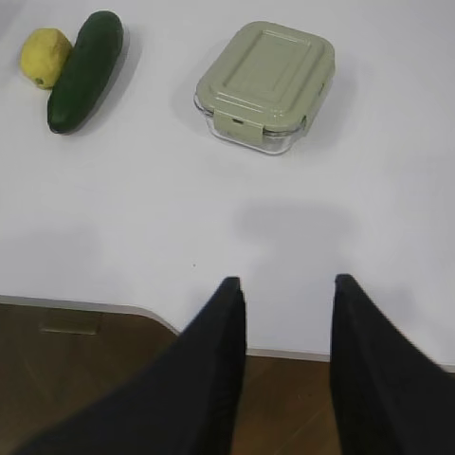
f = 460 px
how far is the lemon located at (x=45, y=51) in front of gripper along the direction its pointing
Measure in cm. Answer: 37.5 centimetres.
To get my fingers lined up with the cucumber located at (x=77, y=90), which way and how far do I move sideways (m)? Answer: Left 0.187 metres.
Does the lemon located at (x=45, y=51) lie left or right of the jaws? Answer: Left.
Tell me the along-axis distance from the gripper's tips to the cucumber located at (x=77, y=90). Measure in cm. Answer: 34.5 centimetres.
